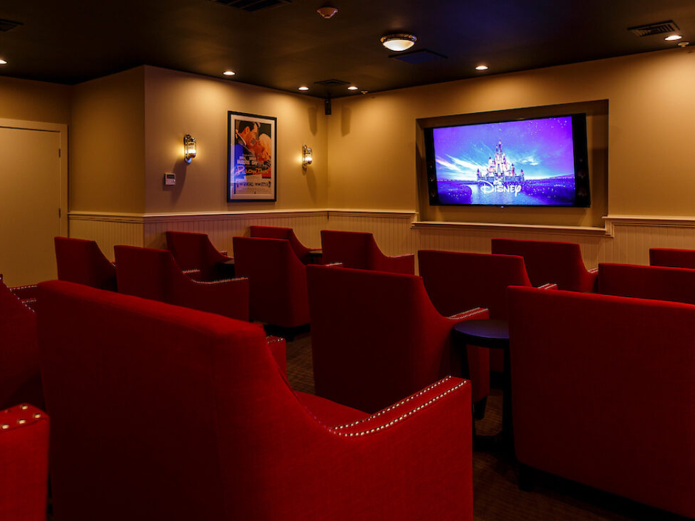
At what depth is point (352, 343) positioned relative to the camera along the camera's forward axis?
9.57 feet

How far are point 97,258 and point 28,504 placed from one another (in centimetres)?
403

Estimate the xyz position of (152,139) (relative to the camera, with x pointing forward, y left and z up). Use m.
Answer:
(6.68, 2.27, 1.41)

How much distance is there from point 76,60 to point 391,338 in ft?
17.8

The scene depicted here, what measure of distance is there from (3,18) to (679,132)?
6627 millimetres

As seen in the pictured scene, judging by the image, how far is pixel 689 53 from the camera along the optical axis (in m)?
6.12

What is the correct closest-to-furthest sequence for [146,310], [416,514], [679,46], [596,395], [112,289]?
1. [146,310]
2. [416,514]
3. [596,395]
4. [112,289]
5. [679,46]

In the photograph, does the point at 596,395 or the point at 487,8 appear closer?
the point at 596,395

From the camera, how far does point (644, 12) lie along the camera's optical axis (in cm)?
505

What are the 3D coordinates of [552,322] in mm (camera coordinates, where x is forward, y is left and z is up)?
(2261, -784, -238)

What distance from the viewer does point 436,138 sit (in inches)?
314

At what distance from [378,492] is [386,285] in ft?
4.31

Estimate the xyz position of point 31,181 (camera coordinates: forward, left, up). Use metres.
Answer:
(7.25, 4.01, 1.00)

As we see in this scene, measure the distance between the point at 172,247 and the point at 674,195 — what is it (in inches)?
218

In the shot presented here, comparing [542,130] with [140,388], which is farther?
[542,130]

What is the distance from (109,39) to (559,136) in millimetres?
5046

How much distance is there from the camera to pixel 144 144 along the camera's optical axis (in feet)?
21.7

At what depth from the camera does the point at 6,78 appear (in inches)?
275

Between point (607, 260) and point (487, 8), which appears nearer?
point (487, 8)

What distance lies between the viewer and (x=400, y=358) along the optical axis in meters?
2.74

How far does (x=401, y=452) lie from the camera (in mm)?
1557

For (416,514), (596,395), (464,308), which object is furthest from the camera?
(464,308)

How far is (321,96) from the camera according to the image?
882cm
